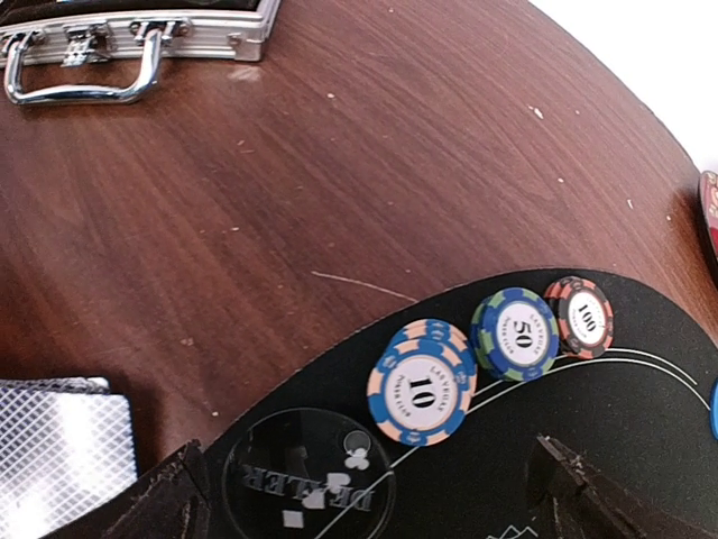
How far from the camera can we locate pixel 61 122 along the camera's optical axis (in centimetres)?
14.7

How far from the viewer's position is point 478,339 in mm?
150

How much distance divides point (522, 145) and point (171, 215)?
196mm

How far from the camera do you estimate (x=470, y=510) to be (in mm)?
129

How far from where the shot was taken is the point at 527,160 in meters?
0.207

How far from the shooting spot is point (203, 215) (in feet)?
0.492

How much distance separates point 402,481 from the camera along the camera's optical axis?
129 mm

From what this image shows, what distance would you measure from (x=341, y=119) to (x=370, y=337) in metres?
0.110

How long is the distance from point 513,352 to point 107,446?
15.5 centimetres

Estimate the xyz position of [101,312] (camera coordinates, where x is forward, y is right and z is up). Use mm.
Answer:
(126, -105, -18)

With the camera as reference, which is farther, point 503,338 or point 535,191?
point 535,191

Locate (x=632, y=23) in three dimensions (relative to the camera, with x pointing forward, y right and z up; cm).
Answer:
(26.4, 27.1, 24.7)

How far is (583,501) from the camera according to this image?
63 millimetres

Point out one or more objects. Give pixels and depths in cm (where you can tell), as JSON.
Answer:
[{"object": "open metal case", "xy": [136, 34], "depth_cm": 15.0}, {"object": "clear dealer disc", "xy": [309, 484]}]

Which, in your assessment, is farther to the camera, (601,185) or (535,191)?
(601,185)

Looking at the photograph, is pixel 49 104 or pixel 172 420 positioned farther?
pixel 49 104

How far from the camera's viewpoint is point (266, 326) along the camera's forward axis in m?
0.141

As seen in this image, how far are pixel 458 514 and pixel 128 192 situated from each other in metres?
0.196
